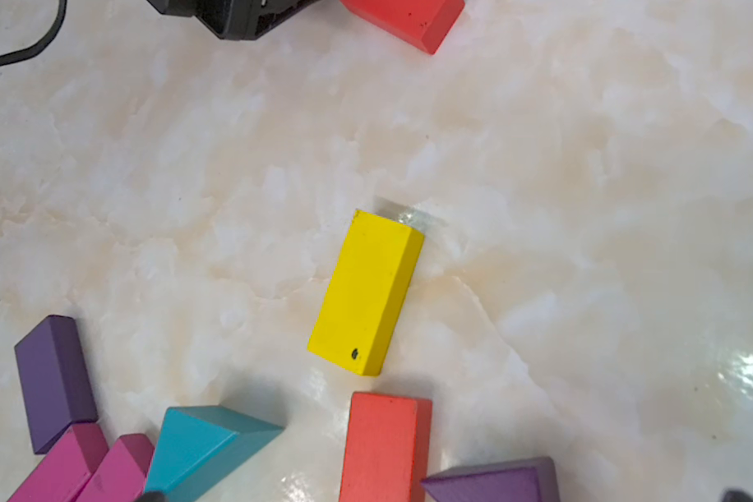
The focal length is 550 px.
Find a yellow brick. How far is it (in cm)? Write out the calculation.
Pixel: (365, 294)
Opposite edges: (333, 274), (405, 298)
Span in the image = √((405 − 333)² + (298 − 274)²) = 76 px
Actual span ≈ 3.3 cm
Depth = focal length × actual span ÷ span in the image = 550 × 3.3 ÷ 76 = 23.9 cm
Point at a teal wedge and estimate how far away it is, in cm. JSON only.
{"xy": [204, 447], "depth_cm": 22.6}
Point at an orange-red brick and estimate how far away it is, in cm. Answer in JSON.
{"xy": [381, 485], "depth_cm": 20.6}
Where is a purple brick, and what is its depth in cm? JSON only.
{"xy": [55, 380], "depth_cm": 28.4}
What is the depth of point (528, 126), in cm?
24.0
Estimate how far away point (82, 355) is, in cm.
30.1
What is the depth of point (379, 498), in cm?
20.5
